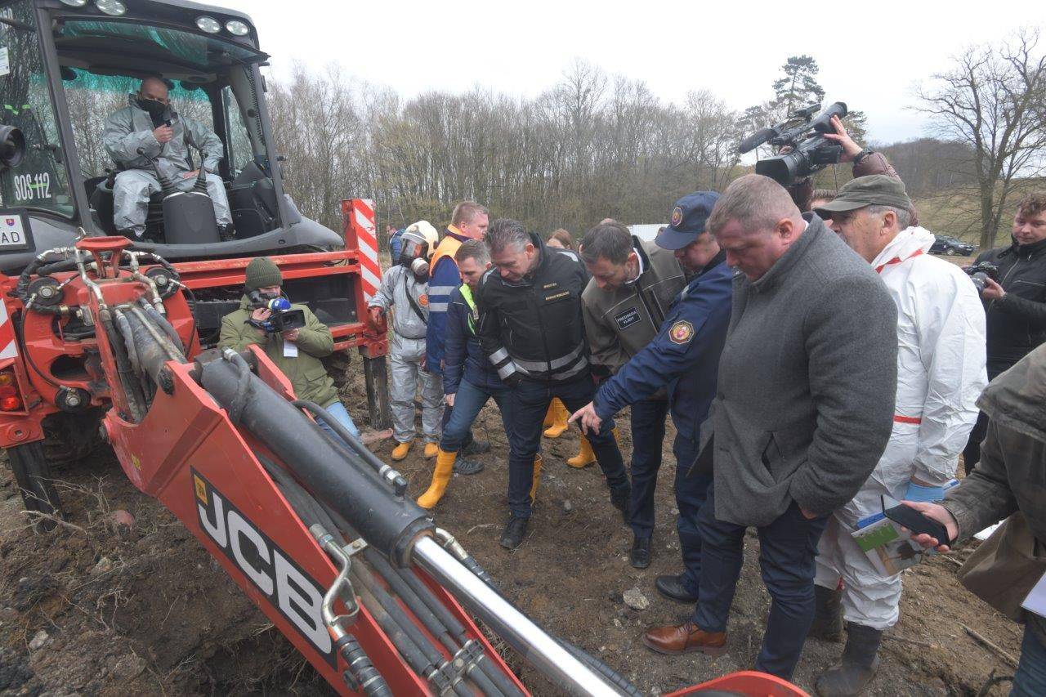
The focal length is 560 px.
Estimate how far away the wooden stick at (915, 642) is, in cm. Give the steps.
Endpoints: (883, 637), (940, 646)
Actual size ≈ 27.2 cm
Size in pixels = sqrt((940 - 883)^2 + (646 - 637)^2) = 58 px
Depth = focal length * actual size / size in pixels = 560 * 27.2 / 58 = 262.6 cm
